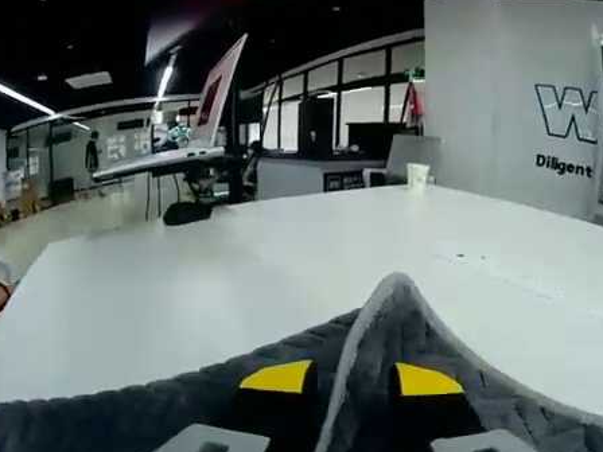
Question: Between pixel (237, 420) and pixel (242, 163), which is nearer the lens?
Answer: pixel (237, 420)

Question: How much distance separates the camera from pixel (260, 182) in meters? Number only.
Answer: 3.210

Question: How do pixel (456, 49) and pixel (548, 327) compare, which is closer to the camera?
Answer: pixel (548, 327)

